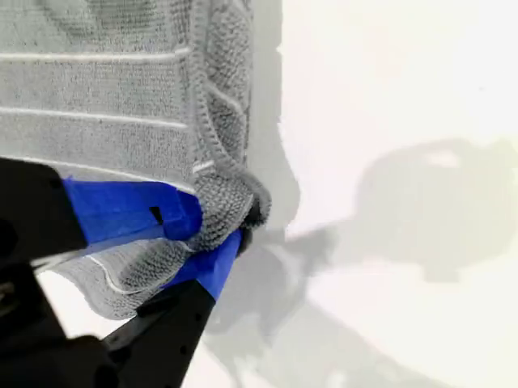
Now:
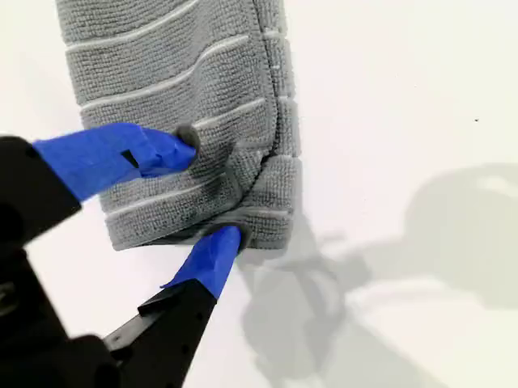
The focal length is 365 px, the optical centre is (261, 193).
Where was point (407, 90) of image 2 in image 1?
[412, 54]
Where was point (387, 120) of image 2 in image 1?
[387, 86]
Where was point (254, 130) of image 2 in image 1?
moved
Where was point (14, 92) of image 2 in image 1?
out of view
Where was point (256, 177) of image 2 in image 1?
moved
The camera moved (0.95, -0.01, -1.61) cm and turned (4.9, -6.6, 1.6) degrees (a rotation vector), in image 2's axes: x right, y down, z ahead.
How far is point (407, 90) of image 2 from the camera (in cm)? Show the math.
Same point in image 1: (412, 54)
Lens distortion: small
Without the rotation = (412, 54) rotated by (-4.9, 6.6, -1.6) degrees = (455, 77)
Shift in x = 455 - 407 = 48 px
Pixels from centre = 455 - 261 = 194 px
Depth = (focal length * move right - pixels from centre * move ahead) / shift = (365 * 0.95 - 194 * (-1.61)) / 48 = (346.75 - (-312.34)) / 48 = 659.09 / 48 = 13.7 cm
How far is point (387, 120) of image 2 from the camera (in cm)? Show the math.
Same point in image 1: (387, 86)
Lens distortion: small
Without the rotation = (387, 86) rotated by (-4.9, 6.6, -1.6) degrees = (430, 111)
Shift in x = 430 - 387 = 43 px
Pixels from centre = 430 - 261 = 169 px
Depth = (focal length * move right - pixels from centre * move ahead) / shift = (365 * 0.95 - 169 * (-1.61)) / 43 = (346.75 - (-272.09)) / 43 = 618.84 / 43 = 14.4 cm
